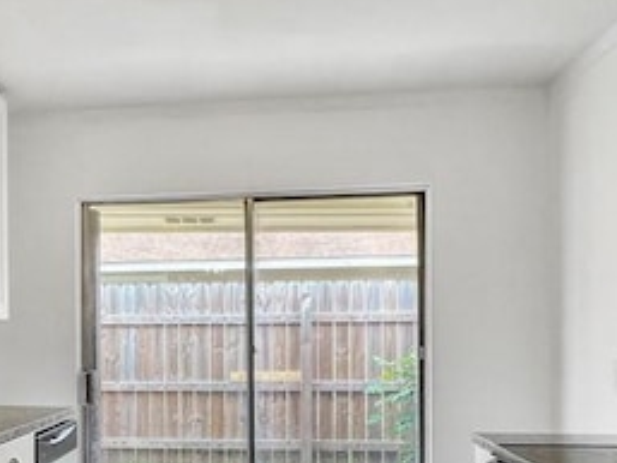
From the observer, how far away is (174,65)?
322cm

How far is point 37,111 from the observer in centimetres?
368

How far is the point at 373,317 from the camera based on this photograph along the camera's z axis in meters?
3.76

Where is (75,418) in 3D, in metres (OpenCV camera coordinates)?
(-1.09, 0.87, 3.19)

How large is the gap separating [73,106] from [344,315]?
5.66 ft

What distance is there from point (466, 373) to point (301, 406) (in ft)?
2.66

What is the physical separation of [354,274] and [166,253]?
97 cm

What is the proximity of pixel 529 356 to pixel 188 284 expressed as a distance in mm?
1690

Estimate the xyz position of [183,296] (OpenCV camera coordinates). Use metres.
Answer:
(-0.65, 0.34, 3.71)

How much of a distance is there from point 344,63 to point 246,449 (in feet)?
6.14

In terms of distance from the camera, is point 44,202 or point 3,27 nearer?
point 3,27

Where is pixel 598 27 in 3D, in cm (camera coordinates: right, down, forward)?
(106, -73, 319)

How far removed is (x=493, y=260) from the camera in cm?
369

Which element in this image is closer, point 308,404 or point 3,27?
point 3,27

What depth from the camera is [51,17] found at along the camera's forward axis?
2.70 metres

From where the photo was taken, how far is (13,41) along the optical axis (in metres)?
2.87

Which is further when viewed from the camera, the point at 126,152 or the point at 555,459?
the point at 126,152

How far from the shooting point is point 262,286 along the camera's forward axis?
3729mm

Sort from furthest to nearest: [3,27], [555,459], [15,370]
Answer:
[15,370] → [3,27] → [555,459]

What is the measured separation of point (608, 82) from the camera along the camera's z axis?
3229mm

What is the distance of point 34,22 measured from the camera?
2.73 m

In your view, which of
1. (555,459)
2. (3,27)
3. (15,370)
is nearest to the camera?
(555,459)

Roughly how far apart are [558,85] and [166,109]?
1.82m
